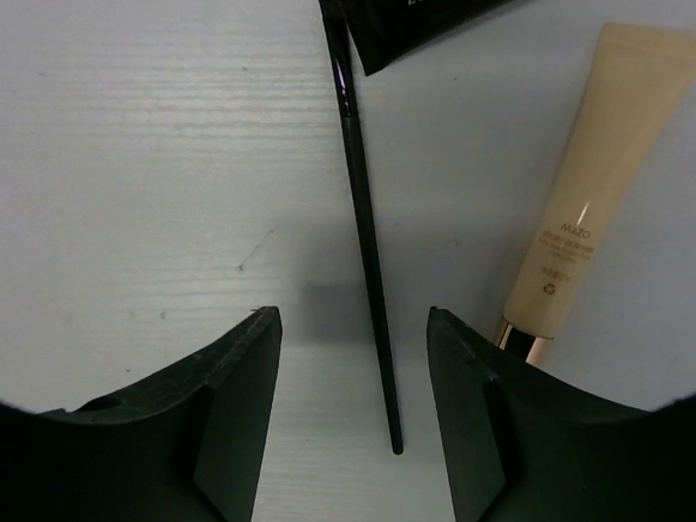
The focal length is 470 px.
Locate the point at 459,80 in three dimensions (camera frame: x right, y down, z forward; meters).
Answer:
(0.035, -0.056, 0.145)

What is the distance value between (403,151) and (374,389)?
8.7cm

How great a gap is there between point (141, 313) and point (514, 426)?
147 millimetres

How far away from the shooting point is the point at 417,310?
0.549 feet

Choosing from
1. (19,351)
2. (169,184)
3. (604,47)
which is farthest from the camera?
(19,351)

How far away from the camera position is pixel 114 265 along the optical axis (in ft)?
0.555

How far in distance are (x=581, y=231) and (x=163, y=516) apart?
0.132 metres

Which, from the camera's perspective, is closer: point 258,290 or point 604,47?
point 604,47

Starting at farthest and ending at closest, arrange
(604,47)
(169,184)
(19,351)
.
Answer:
(19,351)
(169,184)
(604,47)

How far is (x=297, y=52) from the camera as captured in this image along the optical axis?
0.146 meters

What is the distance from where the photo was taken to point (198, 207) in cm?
16.2

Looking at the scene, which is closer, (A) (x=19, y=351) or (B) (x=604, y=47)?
(B) (x=604, y=47)

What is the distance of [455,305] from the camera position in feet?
0.545

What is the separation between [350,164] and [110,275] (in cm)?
9.6

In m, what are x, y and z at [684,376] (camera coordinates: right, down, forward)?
(0.122, 0.042, 0.169)

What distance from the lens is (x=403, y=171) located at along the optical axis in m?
0.154

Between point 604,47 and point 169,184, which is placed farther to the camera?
point 169,184

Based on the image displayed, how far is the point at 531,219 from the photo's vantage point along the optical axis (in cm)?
15.6

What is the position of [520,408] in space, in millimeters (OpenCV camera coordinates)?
(25, 22, 69)

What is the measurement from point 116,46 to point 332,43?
0.228ft

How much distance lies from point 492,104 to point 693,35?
0.201 feet

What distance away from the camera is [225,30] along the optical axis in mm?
145

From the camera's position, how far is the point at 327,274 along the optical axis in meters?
0.166
